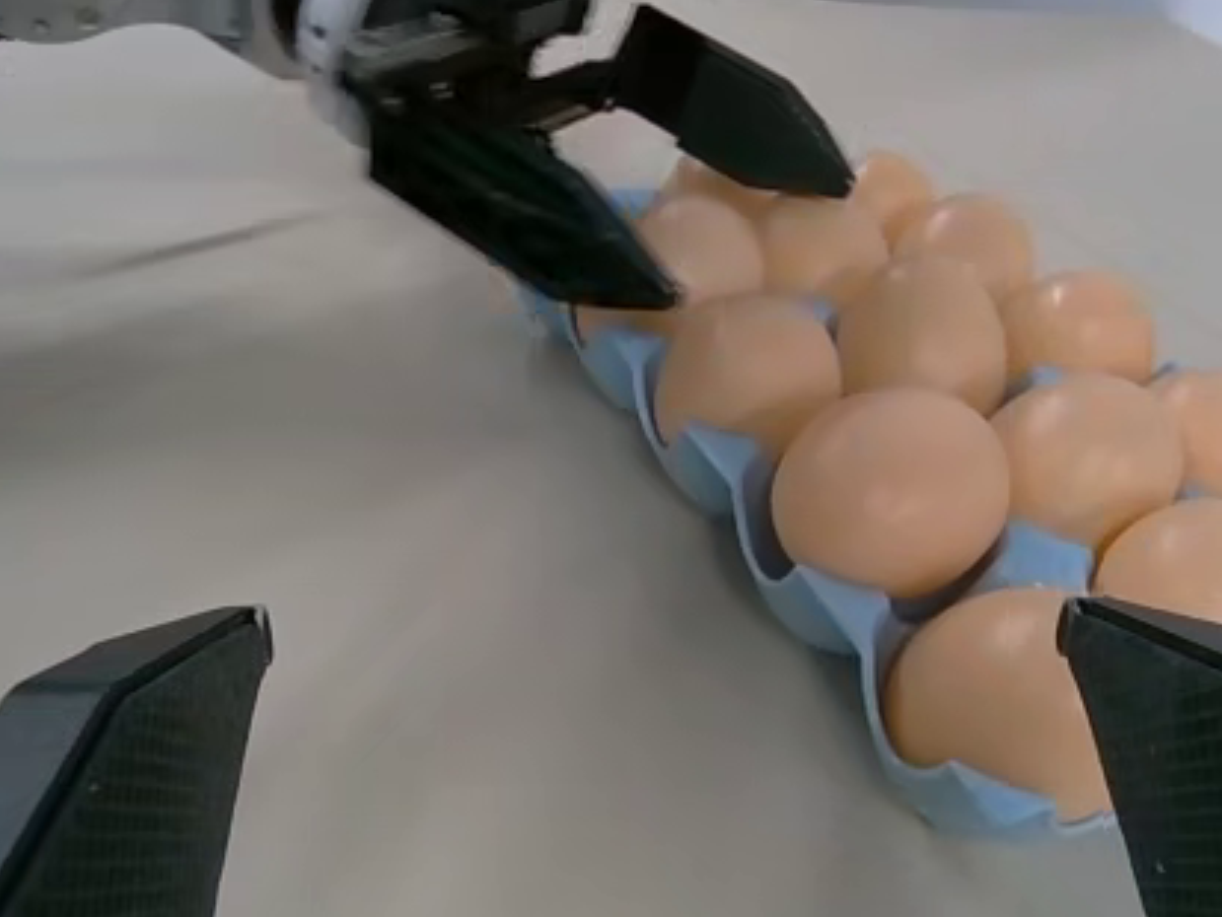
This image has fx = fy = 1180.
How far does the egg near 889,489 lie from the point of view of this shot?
Its depth is about 210 millimeters.
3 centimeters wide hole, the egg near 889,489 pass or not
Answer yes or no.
no
